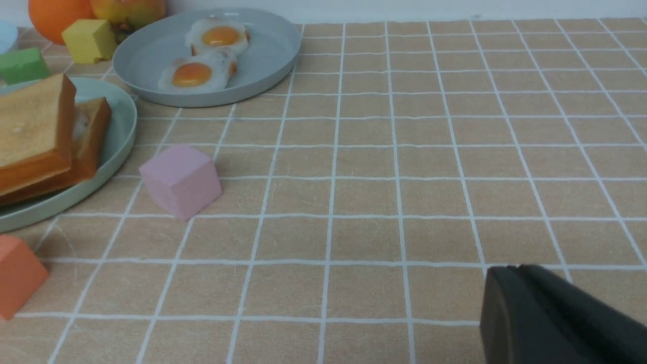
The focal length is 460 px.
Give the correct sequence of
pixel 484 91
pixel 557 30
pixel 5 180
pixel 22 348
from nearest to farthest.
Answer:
pixel 22 348 < pixel 5 180 < pixel 484 91 < pixel 557 30

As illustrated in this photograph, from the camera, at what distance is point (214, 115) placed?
41.3 centimetres

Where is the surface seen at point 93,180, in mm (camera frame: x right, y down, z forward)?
(-172, -7, 331)

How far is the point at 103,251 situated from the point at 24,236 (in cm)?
6.2

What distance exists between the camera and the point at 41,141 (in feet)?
0.960

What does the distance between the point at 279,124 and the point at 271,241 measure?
0.442 ft

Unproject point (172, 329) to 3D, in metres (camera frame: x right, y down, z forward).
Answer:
(-0.090, 0.078, 0.257)

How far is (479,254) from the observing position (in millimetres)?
286

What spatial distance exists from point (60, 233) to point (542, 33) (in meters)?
0.496

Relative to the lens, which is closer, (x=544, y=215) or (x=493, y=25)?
(x=544, y=215)

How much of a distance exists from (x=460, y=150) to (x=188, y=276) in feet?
0.728

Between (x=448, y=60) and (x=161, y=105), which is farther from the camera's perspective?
(x=448, y=60)

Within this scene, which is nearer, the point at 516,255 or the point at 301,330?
the point at 301,330

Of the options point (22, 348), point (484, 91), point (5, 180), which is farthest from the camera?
point (484, 91)

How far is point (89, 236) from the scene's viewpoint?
1.023 feet

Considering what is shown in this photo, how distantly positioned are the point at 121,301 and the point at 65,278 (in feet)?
0.148

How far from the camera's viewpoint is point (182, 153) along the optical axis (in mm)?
317

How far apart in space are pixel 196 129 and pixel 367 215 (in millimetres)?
179

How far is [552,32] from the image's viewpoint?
0.503 metres

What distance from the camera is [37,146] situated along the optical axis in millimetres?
290

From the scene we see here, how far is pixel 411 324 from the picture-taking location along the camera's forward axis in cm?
25.3

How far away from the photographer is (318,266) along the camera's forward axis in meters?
0.284

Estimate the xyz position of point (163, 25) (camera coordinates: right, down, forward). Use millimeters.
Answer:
(-189, -184, 512)
